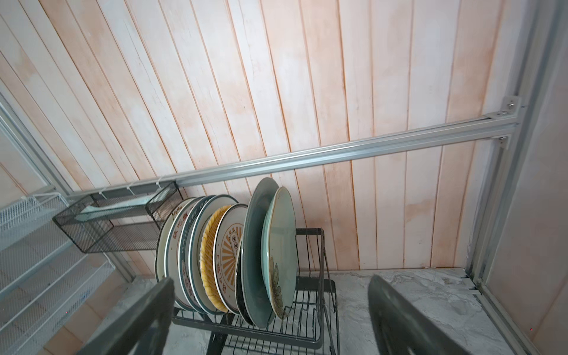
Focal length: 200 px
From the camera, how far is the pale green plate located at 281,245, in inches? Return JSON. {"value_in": 13.6}
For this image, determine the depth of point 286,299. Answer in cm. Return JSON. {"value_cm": 33.3}
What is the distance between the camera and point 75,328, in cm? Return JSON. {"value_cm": 67.3}
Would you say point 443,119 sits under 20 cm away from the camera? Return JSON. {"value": false}
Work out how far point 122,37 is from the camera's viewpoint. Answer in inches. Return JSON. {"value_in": 18.1}
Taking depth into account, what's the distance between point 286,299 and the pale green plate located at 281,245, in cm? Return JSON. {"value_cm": 8.2}
